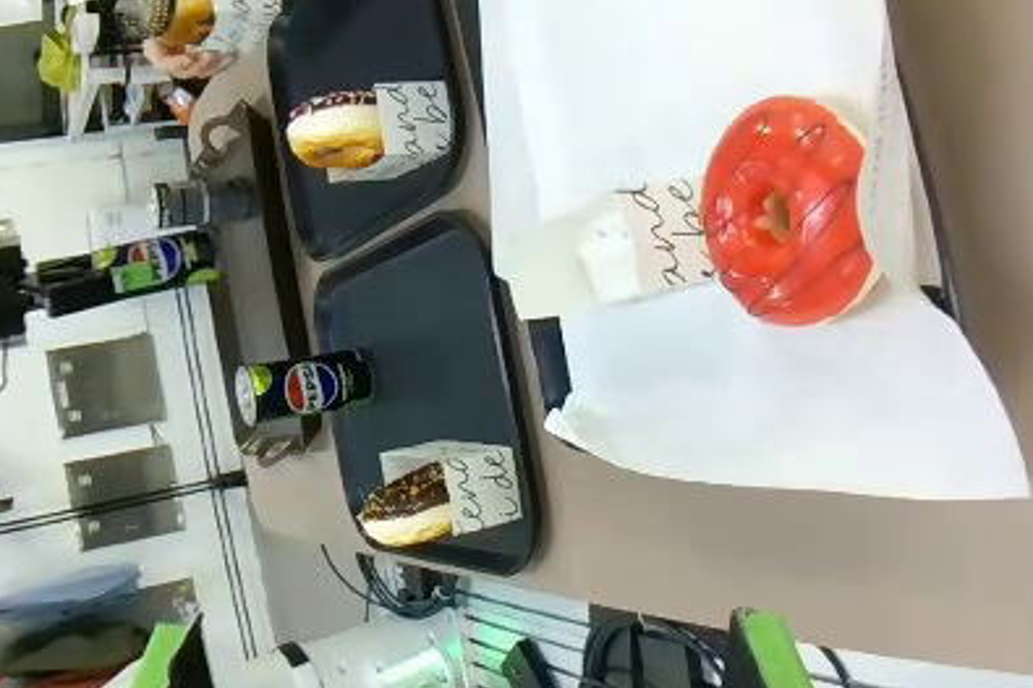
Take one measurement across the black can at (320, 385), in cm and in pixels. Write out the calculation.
Real size: about 12.4 cm
Edges: (236, 397), (373, 378)
Apparent size = sqrt((373 - 236)^2 + (397 - 378)^2) = 138 px
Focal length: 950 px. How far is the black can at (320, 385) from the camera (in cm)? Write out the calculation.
Distance from the camera = focal length * real size / apparent size = 950 * 12.4 / 138 = 85.4 cm
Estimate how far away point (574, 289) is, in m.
0.492
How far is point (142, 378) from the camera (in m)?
3.431
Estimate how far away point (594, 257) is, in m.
0.467
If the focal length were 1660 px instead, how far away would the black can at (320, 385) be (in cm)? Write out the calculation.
Distance from the camera = focal length * real size / apparent size = 1660 * 12.4 / 138 = 149.2 cm
